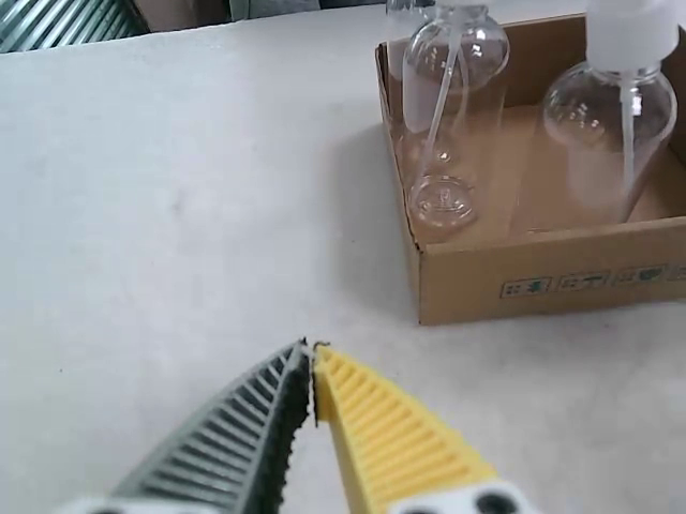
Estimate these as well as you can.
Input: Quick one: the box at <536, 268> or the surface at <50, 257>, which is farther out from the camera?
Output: The surface at <50, 257>, I'd say.
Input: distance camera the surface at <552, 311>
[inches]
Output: 9.9 inches.
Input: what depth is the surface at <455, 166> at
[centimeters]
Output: Somewhere near 26.7 centimeters.
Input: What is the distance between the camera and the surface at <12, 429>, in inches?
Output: Its depth is about 9.8 inches.
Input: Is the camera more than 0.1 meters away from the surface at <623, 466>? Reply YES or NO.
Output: YES
